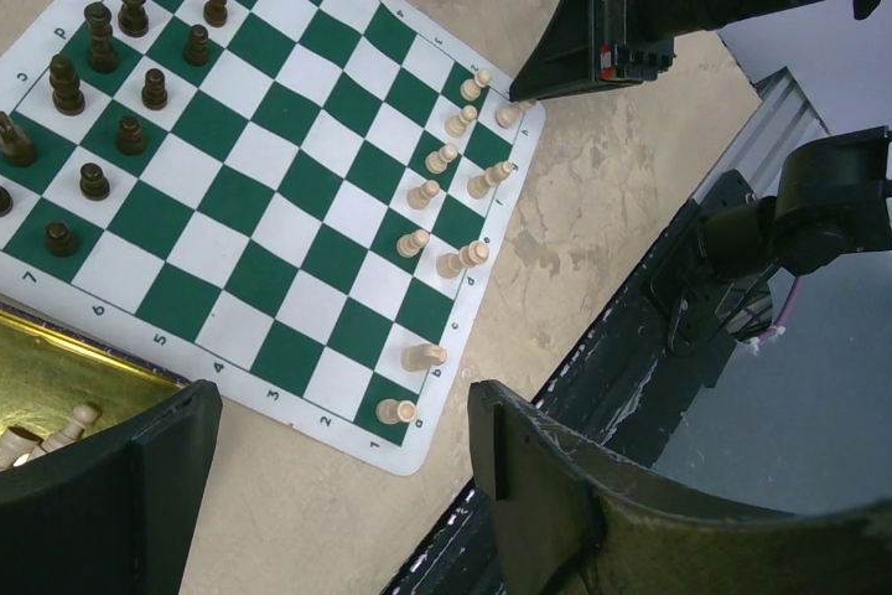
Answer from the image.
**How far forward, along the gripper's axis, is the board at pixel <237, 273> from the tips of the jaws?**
15.3 centimetres

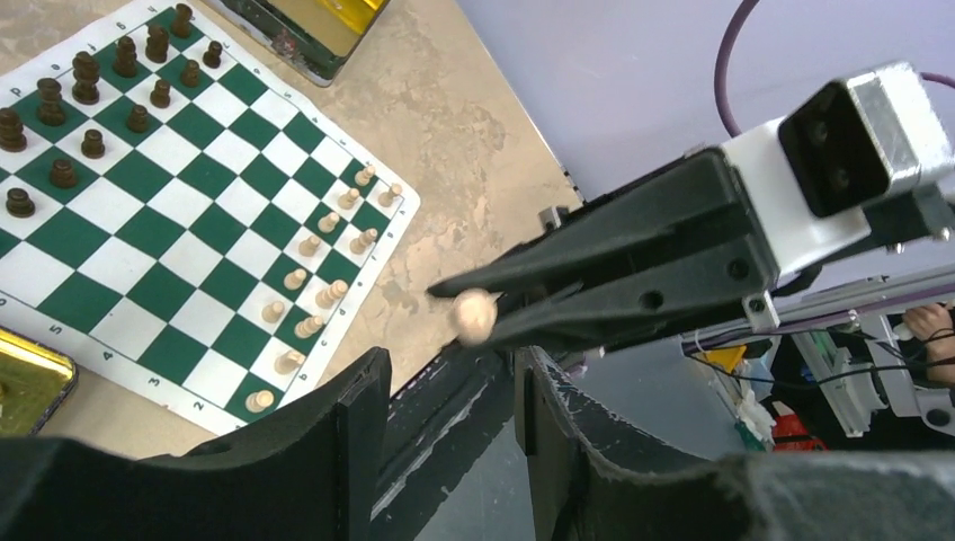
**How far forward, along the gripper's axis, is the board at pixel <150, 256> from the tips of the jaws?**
19.6 centimetres

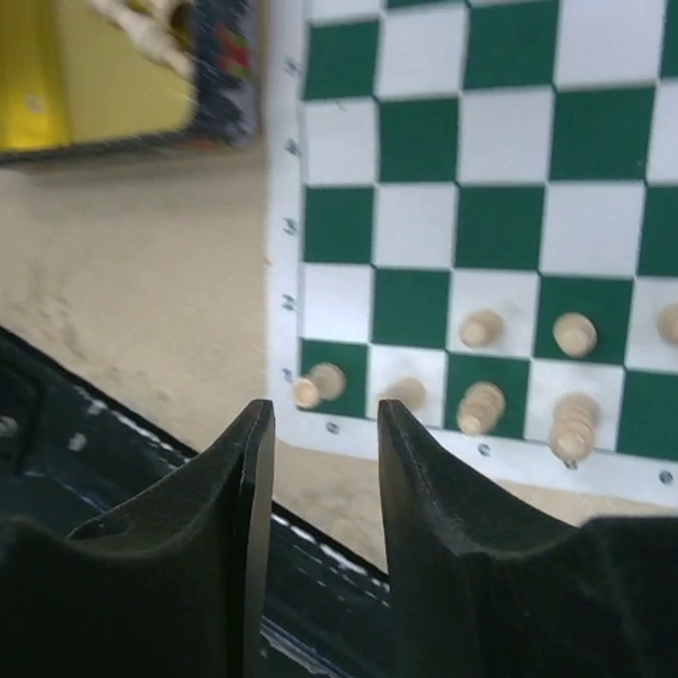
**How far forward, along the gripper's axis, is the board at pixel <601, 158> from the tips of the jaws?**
12.8 centimetres

